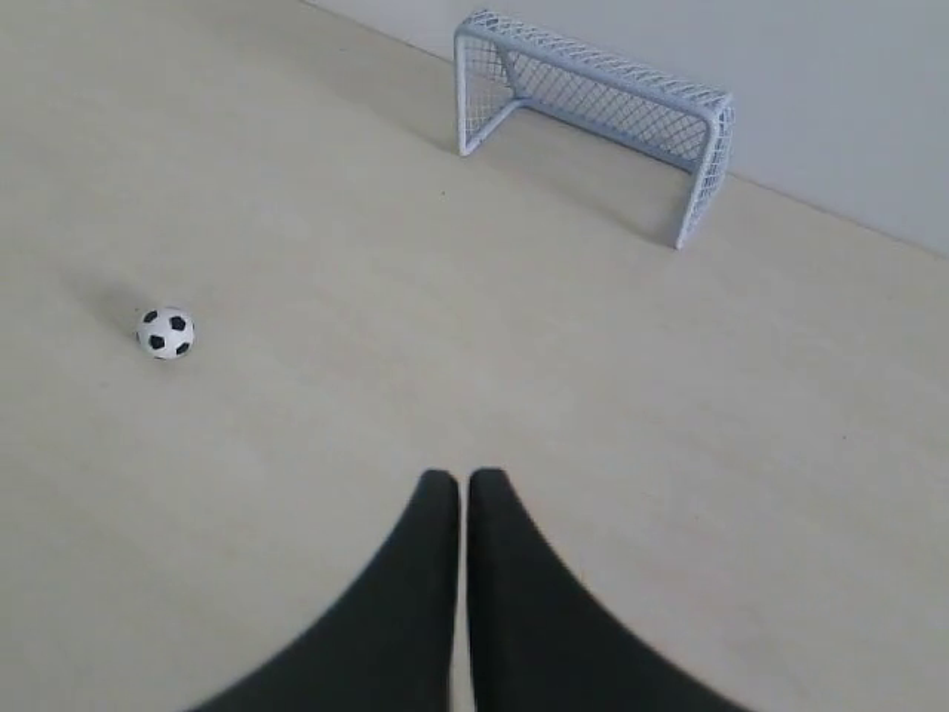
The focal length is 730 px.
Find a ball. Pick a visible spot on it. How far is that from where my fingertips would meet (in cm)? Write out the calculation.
Where the fingertips would meet: pixel (468, 518), depth ~ 12.0 cm
Ball: pixel (166, 330), depth ~ 47.7 cm
Forward = object depth - fingertip depth = 47.7 - 12.0 = 35.7 cm
Right of the fingertips ~ -19.8 cm
Down from the fingertips ~ -2.8 cm
Total distance = sqrt(forward**2 + right**2 + down**2) = sqrt(35.7**2 + (-19.8)**2 + (-2.8)**2) = 40.9 cm
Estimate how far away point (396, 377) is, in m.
0.489
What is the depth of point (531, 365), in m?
0.494
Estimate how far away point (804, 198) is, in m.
0.573
